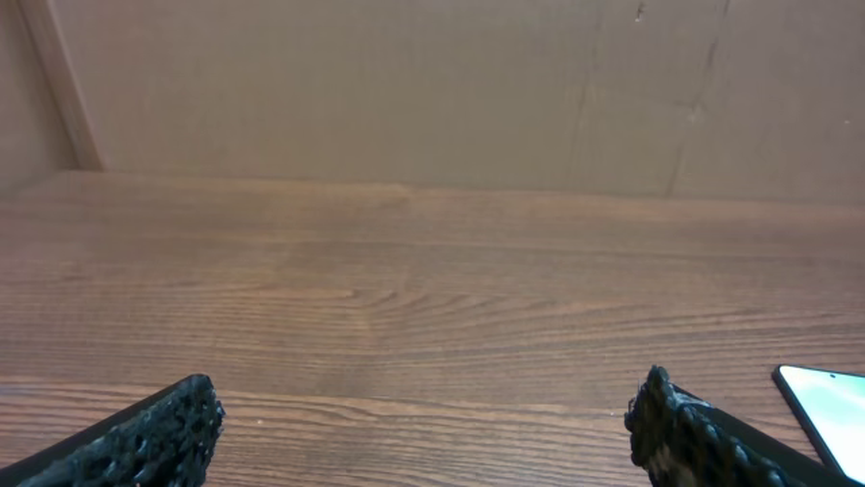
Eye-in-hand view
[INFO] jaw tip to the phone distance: 354 millimetres.
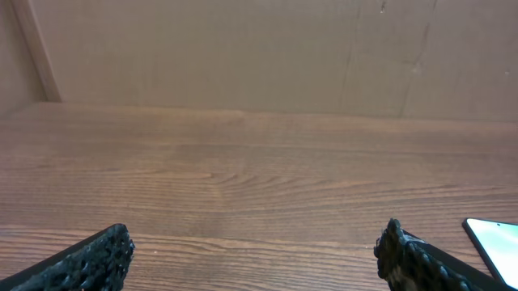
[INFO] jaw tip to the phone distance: 354 millimetres.
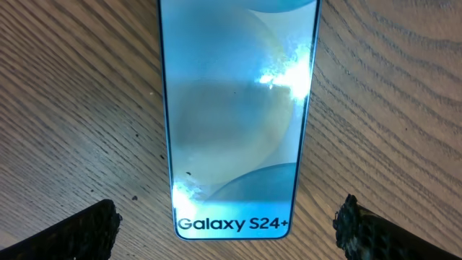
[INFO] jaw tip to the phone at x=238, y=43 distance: 77 millimetres.
